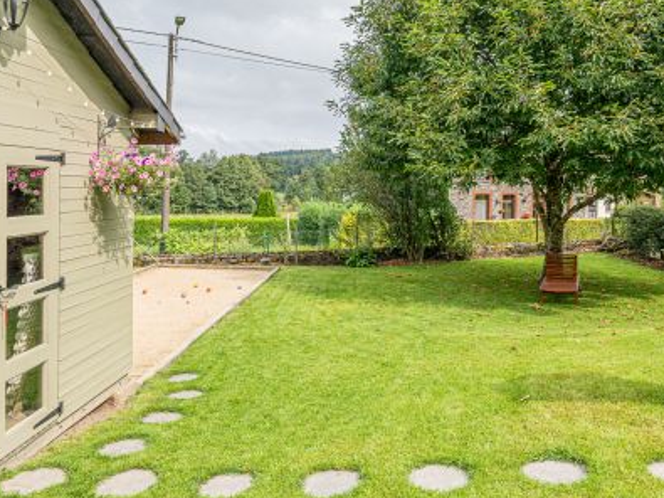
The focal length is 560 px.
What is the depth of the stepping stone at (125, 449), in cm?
448.0
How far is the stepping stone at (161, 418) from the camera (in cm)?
512.9
